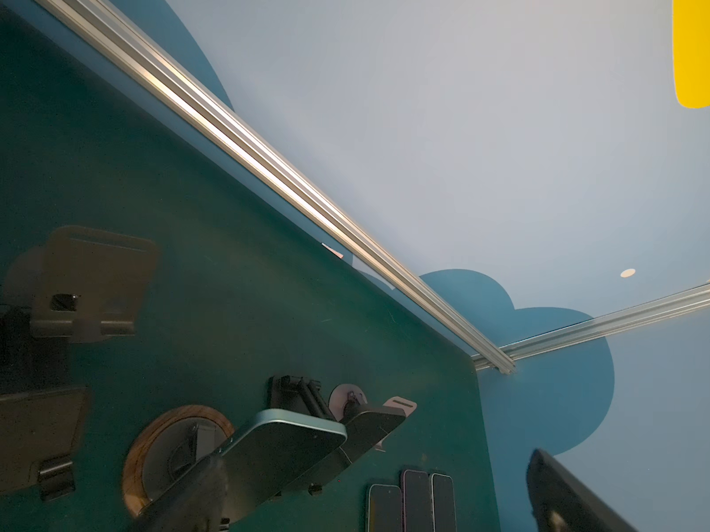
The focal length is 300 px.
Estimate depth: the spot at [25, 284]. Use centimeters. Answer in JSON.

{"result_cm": 25.3}

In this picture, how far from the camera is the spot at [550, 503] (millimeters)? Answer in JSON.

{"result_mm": 70}

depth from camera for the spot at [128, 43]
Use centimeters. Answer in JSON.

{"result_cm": 30.8}

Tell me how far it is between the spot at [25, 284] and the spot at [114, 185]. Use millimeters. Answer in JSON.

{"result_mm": 120}

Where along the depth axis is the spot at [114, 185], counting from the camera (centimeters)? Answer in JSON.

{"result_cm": 33.2}

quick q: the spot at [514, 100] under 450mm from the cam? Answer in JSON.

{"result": true}

